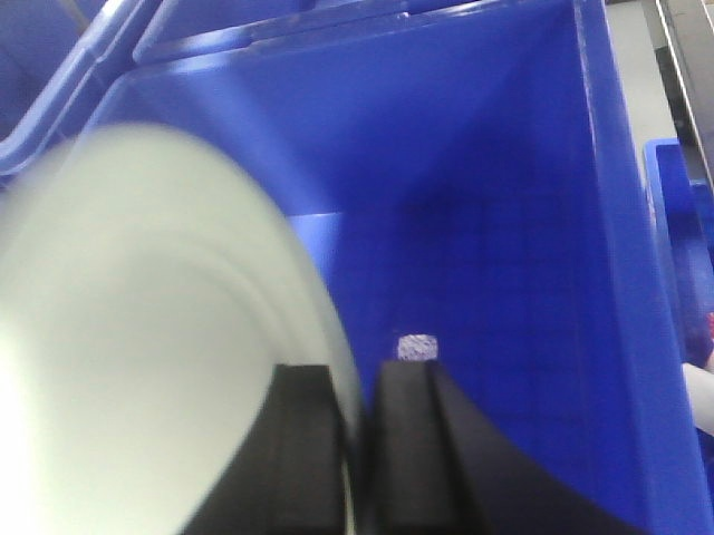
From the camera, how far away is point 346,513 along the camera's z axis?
0.081 meters

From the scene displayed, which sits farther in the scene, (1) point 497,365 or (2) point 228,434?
(1) point 497,365

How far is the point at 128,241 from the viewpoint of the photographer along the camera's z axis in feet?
0.556

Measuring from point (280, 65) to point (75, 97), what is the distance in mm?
164

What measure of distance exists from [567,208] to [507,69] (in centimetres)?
13.2

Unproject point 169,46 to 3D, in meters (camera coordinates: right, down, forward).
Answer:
(-0.152, -0.164, 0.445)

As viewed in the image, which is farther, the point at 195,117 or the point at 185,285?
the point at 195,117

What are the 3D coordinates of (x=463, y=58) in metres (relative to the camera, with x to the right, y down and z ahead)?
(0.071, -0.131, 0.377)

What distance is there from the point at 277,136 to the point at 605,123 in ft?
0.870

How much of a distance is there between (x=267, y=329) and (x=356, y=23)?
11.74 inches

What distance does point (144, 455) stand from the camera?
0.168m

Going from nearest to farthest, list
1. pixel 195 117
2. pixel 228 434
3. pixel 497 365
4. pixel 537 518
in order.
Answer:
1. pixel 537 518
2. pixel 228 434
3. pixel 497 365
4. pixel 195 117

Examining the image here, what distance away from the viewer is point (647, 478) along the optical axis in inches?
6.83

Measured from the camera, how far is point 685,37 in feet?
1.693

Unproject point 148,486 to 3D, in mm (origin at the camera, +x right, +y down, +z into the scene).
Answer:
(-62, 70, 165)

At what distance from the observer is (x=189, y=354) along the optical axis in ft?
0.549

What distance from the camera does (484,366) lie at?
39.5cm

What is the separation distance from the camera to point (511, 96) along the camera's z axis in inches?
15.46

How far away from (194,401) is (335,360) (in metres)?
0.072

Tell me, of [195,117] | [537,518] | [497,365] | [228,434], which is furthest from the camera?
[195,117]

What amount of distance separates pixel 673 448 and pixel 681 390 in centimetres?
2.0

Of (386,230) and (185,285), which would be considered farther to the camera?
(386,230)

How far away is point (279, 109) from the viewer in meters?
0.434
